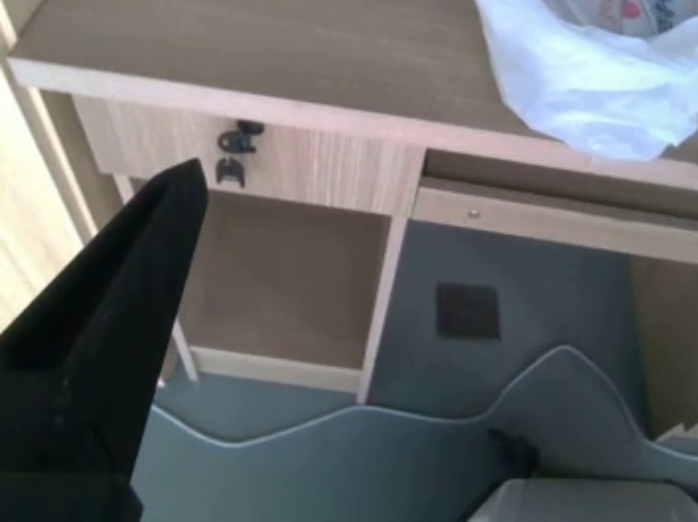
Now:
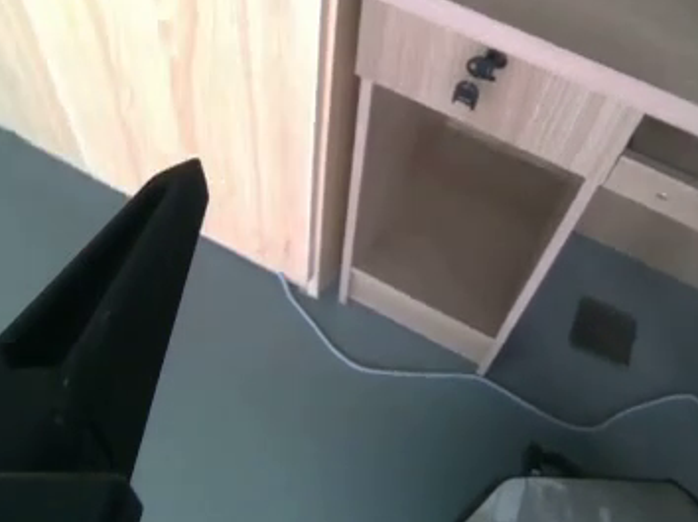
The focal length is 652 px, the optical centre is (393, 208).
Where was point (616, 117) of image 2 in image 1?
[399, 156]
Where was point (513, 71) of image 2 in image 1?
[274, 137]
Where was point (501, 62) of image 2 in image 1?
[257, 129]
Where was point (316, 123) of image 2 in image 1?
[77, 232]
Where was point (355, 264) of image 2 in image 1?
[192, 343]
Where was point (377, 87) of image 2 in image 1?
[134, 180]
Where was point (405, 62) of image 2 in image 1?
[152, 150]
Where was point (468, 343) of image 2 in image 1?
[338, 379]
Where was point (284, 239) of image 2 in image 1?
hidden
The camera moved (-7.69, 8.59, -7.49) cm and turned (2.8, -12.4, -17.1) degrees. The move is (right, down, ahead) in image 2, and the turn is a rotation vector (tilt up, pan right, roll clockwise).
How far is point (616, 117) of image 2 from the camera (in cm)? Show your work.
In image 1: (399, 156)
Lens distortion: small
Corrected for the turn = (399, 156) rotated by (-2.8, 12.4, 17.1) degrees = (551, 212)
Shift in y = 212 - 117 = 95 px
Pixels from centre = 212 - 208 = 4 px
Depth = (focal length × move down - pixels from centre × move ahead) / shift = (652 × 8.59 - 4 × (-7.49)) / 95 = (5600.68 - (-29.96)) / 95 = 5630.64 / 95 = 59.3 cm
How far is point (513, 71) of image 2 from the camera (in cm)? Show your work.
In image 1: (274, 137)
Lens distortion: small
Corrected for the turn = (274, 137) rotated by (-2.8, 12.4, 17.1) degrees = (436, 159)
Shift in y = 159 - 71 = 88 px
Pixels from centre = 159 - 208 = -49 px
Depth = (focal length × move down - pixels from centre × move ahead) / shift = (652 × 8.59 - (-49) × (-7.49)) / 88 = (5600.68 - 367.01) / 88 = 5233.67 / 88 = 59.5 cm
